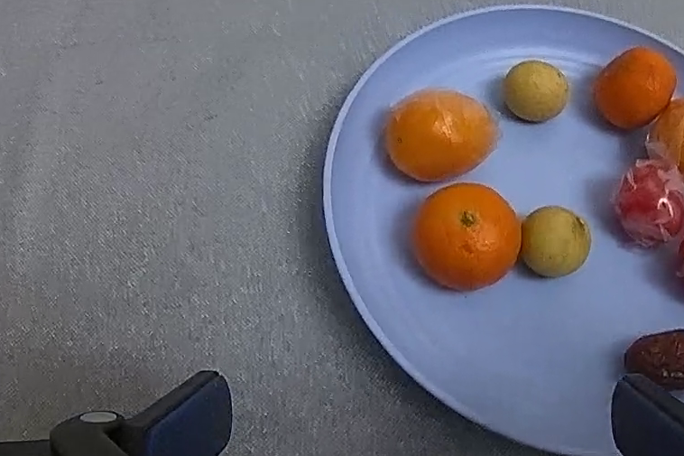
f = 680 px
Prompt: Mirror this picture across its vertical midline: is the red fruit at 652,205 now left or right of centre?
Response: left

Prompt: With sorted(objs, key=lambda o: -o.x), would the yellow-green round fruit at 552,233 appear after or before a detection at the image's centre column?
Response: before

